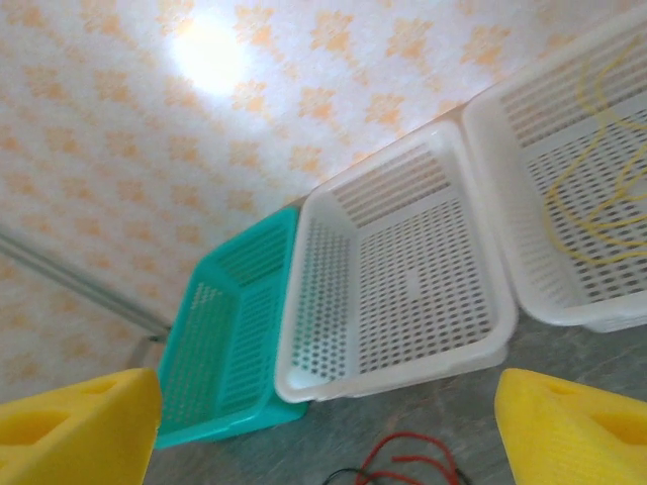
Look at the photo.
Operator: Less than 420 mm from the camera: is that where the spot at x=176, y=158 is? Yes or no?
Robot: No.
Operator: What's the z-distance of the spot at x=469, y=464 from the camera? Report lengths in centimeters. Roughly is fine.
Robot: Roughly 37 cm.
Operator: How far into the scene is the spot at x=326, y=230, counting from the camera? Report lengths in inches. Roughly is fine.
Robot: Roughly 25 in.
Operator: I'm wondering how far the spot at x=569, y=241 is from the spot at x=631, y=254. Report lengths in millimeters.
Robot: Roughly 58 mm.
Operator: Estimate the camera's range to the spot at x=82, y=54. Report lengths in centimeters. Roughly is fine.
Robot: Roughly 51 cm.
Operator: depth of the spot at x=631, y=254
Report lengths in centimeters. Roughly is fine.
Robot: Roughly 38 cm.
